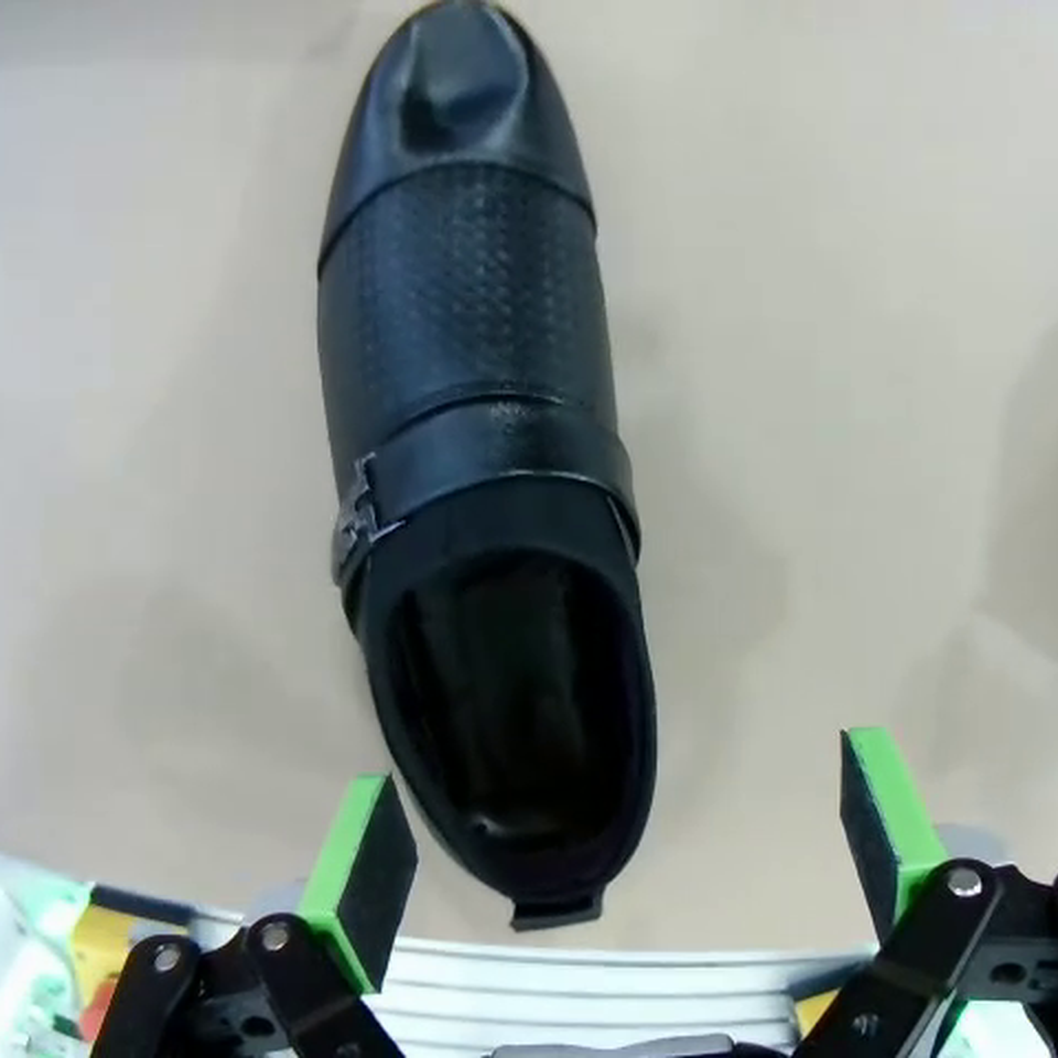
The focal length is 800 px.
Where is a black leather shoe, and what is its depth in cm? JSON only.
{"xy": [488, 523], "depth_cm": 18.0}
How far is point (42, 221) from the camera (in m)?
0.224
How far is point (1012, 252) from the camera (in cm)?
28.4
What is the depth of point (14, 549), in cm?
24.5
